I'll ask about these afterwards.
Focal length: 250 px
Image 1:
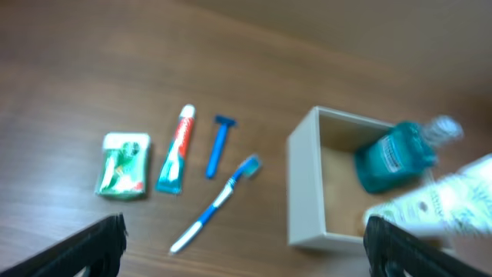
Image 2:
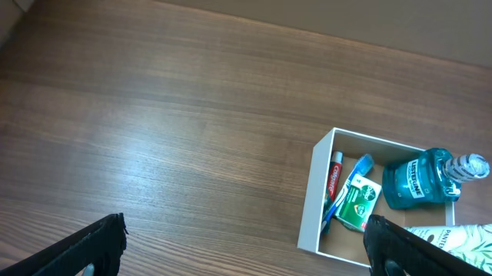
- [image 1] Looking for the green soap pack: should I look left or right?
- left
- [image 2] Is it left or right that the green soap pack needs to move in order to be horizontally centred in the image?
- left
